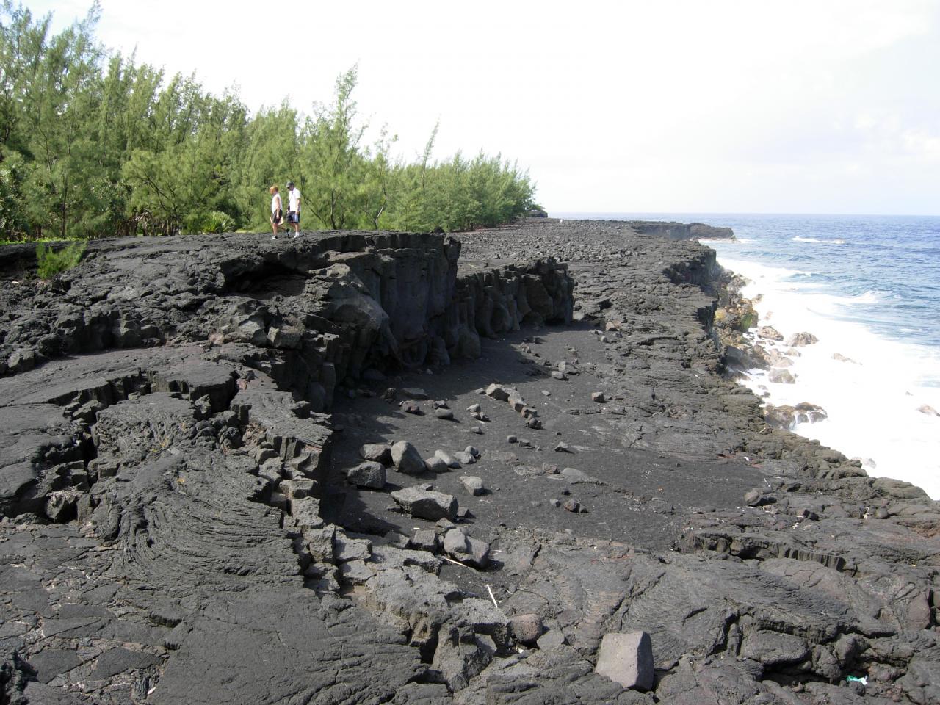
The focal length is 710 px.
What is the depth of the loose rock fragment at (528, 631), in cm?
588.7
